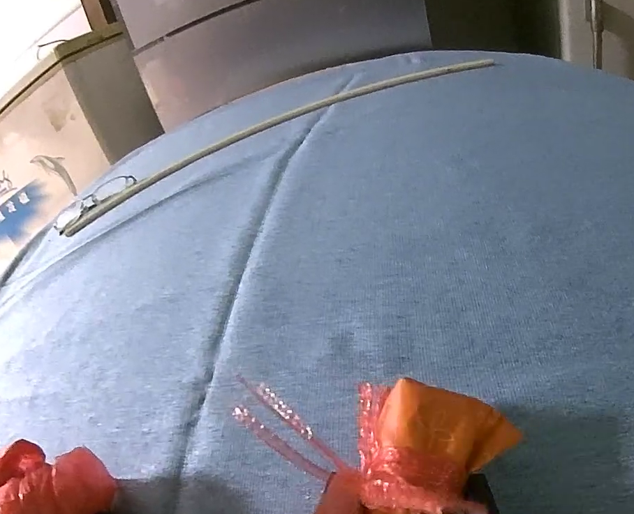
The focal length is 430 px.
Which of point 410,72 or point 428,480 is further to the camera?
point 410,72

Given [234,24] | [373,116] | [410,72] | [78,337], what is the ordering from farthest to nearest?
[234,24]
[410,72]
[373,116]
[78,337]

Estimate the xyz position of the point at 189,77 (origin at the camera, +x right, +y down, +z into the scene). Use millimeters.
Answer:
(-261, -368, 782)

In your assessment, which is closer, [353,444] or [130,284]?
[353,444]

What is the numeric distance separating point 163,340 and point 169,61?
0.73 m

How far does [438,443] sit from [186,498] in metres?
0.10

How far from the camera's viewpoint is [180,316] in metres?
0.24

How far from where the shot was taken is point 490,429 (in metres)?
0.10

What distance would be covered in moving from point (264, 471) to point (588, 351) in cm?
13.1

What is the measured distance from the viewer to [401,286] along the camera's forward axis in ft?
0.64

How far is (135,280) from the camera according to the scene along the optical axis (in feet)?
0.96

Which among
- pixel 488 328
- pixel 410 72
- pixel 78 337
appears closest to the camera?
pixel 488 328

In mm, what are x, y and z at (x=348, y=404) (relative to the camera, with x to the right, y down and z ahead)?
(11, 55, 153)

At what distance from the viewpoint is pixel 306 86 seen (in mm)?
608

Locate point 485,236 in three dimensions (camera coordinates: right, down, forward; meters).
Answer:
(0.084, -0.013, 0.208)

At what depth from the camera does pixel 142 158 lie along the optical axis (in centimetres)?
60.5

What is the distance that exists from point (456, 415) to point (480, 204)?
15.6 cm

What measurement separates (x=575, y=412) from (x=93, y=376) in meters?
0.25

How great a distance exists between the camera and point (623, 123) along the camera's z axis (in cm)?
28.8

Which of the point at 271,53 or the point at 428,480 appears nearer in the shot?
the point at 428,480

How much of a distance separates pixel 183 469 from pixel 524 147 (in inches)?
11.35

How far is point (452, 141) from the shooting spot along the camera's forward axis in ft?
1.02

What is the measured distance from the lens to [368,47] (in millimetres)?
707
